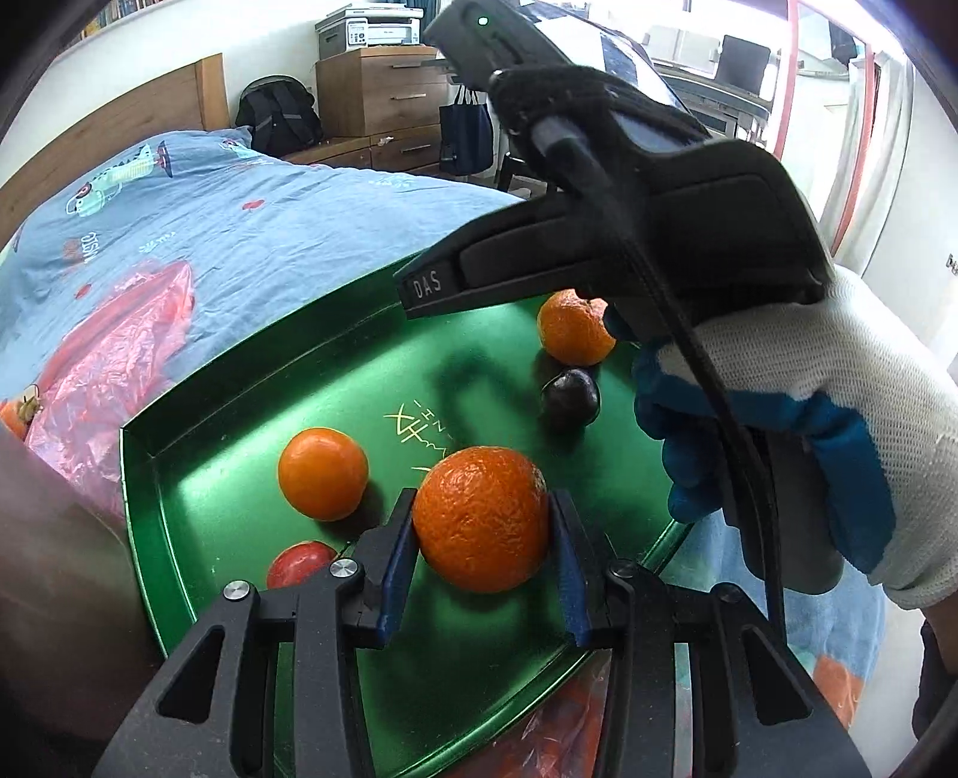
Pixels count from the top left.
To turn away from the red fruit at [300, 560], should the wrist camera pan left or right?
Right
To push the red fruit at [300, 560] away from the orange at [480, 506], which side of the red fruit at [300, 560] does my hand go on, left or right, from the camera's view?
Right
